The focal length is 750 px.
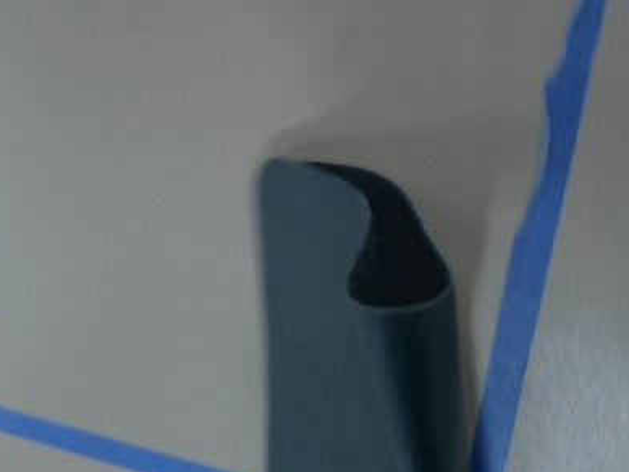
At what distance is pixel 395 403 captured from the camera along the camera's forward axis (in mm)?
170

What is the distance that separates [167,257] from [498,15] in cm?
13.2

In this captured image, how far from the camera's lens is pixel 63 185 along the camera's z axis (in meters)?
0.26

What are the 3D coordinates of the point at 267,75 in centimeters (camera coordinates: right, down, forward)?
(-1.4, -4.8, 22.1)

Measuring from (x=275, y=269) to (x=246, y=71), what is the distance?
0.201 feet

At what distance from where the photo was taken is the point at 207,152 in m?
0.23

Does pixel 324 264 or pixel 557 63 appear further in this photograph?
pixel 324 264

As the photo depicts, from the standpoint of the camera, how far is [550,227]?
0.677 feet

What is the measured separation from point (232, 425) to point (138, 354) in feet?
0.13

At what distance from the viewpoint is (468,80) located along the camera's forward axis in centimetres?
20.1

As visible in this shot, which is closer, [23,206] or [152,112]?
[152,112]

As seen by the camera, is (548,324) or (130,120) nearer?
(548,324)

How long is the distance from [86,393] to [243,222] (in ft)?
0.31

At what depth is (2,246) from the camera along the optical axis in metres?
0.27

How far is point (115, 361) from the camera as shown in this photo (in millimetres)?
272

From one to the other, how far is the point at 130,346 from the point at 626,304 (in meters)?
0.17

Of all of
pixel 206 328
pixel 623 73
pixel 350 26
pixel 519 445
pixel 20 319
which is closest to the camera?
pixel 623 73

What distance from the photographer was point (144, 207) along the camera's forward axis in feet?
0.82

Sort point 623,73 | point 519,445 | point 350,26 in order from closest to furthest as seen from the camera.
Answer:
point 623,73 < point 350,26 < point 519,445

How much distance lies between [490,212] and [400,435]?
7.4 cm

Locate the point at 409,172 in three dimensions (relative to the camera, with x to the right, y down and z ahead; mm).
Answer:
(28, -19, 215)

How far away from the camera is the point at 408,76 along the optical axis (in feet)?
0.68

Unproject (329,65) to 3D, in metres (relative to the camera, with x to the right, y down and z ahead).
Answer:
(0.004, -0.049, 0.213)
